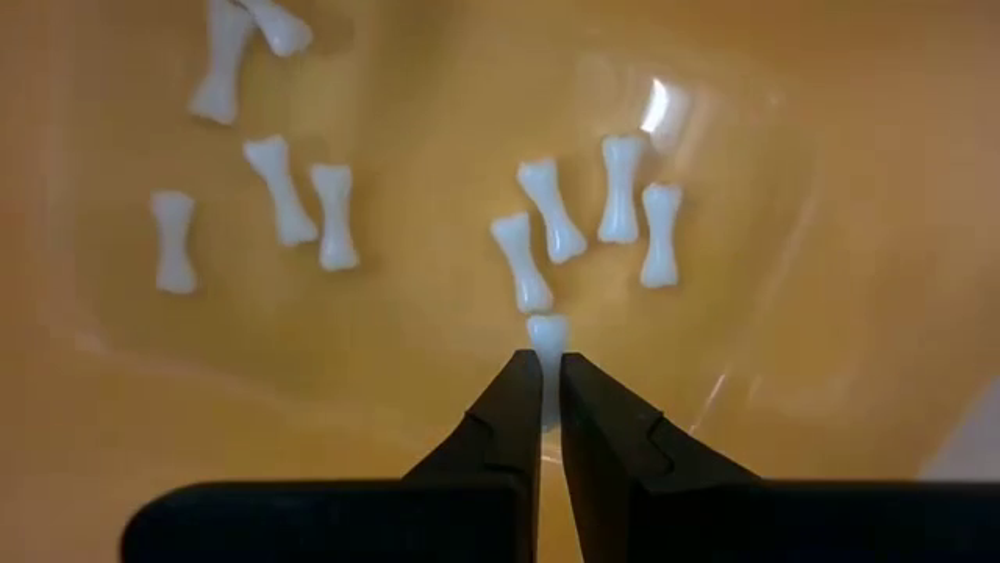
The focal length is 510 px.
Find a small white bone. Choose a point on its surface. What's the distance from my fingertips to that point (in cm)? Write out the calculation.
Where the fingertips would meet: at (551, 374), depth ≈ 11.0 cm
Small white bone: at (172, 205), depth ≈ 11.7 cm
Forward = object depth − fingertip depth = 11.7 − 11.0 = 0.7 cm
Right of the fingertips ≈ -8.8 cm
Down from the fingertips ≈ -3.8 cm
Distance = √(forward² + right² + down²) = √(0.7² + (-8.8)² + (-3.8)²) = 9.6 cm
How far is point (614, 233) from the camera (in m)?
0.122
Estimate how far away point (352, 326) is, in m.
0.129
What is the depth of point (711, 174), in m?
0.119
